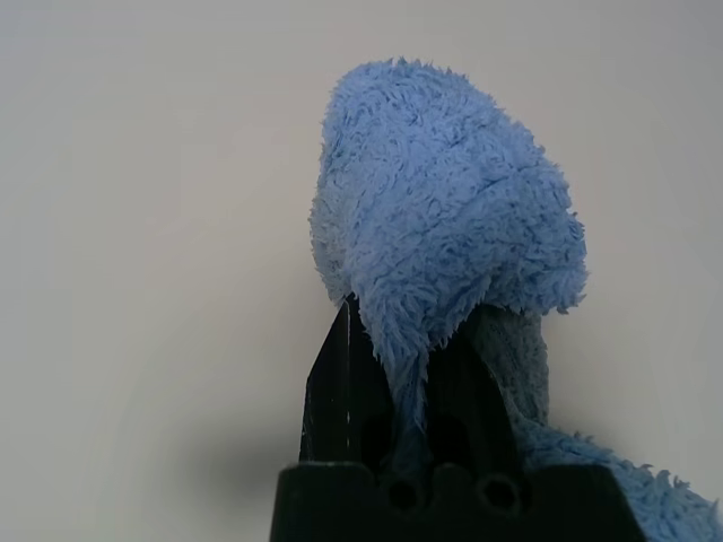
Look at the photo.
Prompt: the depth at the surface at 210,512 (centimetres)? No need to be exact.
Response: 11 centimetres.

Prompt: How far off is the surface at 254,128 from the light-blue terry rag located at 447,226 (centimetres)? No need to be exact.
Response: 9 centimetres.

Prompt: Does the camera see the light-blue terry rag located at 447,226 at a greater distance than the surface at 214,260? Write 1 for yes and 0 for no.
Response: 0

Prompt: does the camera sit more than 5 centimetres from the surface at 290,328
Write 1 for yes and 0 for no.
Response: 1

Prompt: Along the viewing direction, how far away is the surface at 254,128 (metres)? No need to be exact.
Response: 0.15 metres.

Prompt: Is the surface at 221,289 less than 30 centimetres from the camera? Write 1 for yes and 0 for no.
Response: 1

